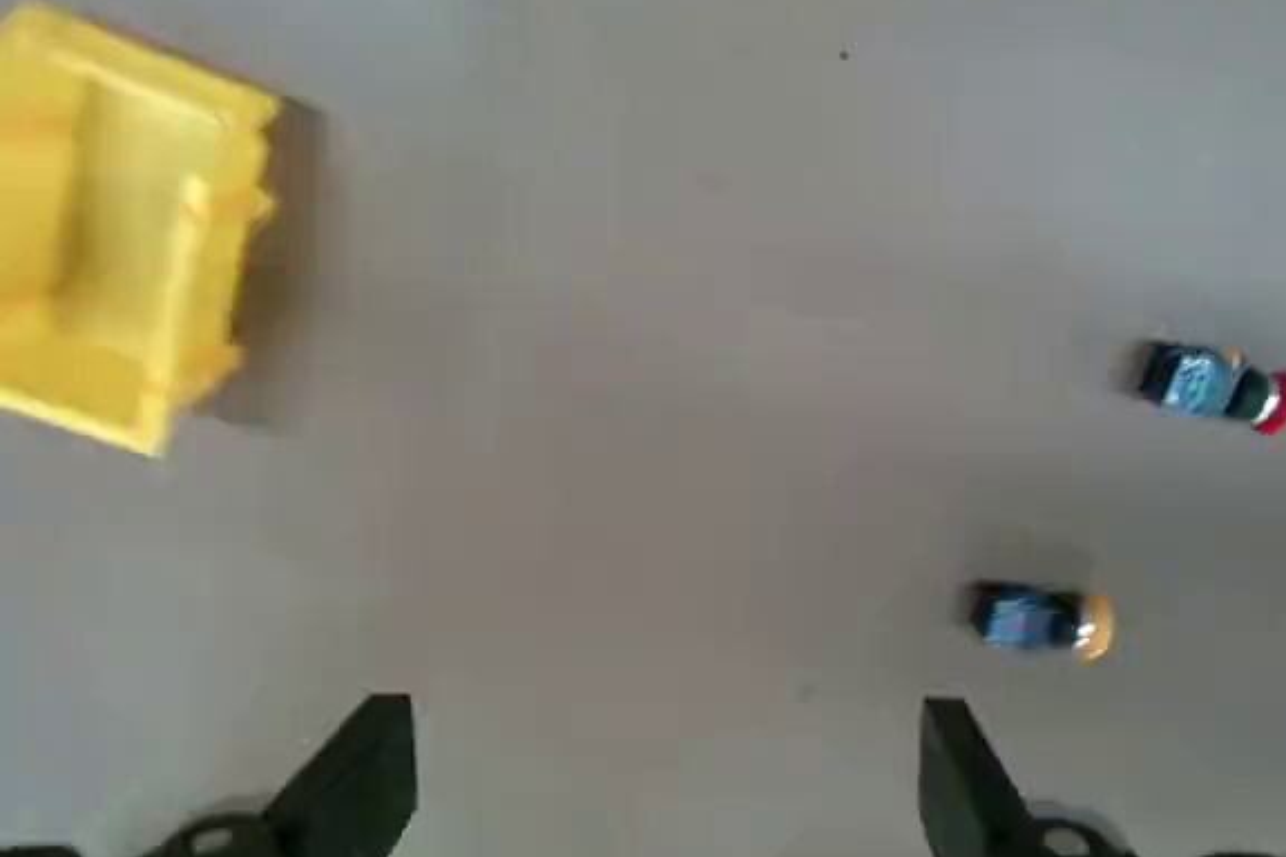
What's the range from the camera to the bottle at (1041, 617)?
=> About 0.540 m.
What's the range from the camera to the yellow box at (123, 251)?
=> About 0.455 m.
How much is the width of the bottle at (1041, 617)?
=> About 0.039 m.
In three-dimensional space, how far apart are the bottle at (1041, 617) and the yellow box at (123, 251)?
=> About 0.565 m.
